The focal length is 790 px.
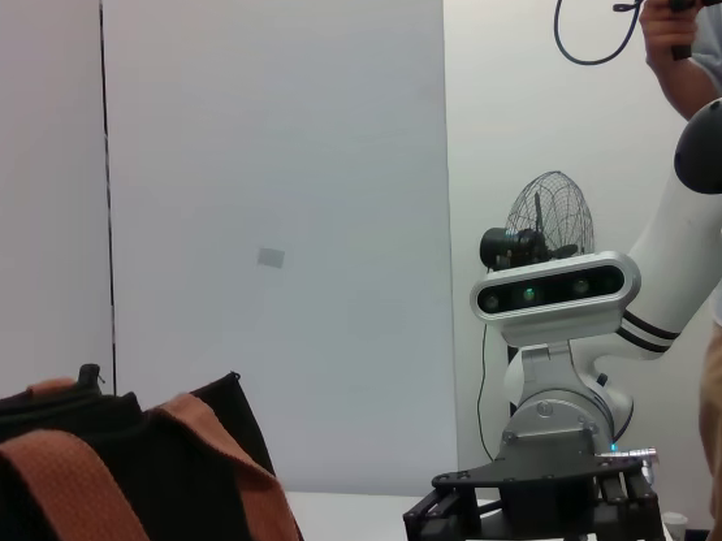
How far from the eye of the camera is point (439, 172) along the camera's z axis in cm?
87.5

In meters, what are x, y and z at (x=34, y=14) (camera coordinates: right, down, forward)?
(-0.338, -0.265, 0.820)

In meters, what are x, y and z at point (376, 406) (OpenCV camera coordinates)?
(0.017, 0.152, 0.883)

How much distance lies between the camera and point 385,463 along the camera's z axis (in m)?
0.88

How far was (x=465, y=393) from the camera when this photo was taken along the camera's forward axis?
8.807 feet

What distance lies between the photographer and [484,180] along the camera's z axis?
2.57m

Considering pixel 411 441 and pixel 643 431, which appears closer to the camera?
pixel 411 441

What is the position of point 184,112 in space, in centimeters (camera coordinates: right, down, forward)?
(-20.9, -18.7, 93.6)

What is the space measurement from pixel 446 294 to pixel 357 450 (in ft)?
0.66

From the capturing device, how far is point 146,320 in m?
0.94

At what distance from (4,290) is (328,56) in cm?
42.7

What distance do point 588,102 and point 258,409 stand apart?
192.2cm

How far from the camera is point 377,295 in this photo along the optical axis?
885mm

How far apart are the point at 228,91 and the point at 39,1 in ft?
0.71

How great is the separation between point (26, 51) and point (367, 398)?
20.14 inches

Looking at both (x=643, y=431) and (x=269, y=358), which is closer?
(x=269, y=358)

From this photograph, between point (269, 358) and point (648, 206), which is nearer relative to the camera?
point (269, 358)

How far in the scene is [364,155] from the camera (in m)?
0.89

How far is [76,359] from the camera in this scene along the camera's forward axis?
0.87 m

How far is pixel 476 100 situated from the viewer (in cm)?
257.0

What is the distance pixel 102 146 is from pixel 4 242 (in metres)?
0.22
